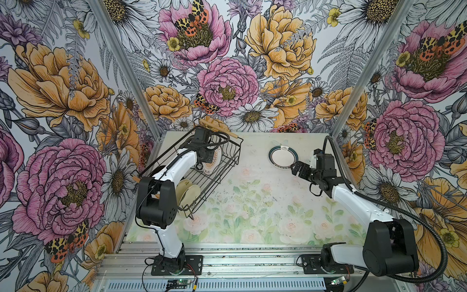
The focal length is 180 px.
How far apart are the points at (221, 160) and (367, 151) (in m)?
0.781
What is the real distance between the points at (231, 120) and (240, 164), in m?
0.305
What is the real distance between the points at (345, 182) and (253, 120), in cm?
72.3
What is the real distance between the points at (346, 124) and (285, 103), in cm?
41.5
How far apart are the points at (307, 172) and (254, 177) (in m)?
0.317
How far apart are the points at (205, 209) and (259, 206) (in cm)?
26.8
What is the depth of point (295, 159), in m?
1.100
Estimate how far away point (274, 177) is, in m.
1.051
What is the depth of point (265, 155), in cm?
112.7
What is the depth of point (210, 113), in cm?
115.0
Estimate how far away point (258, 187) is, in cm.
99.1
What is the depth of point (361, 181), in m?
1.019
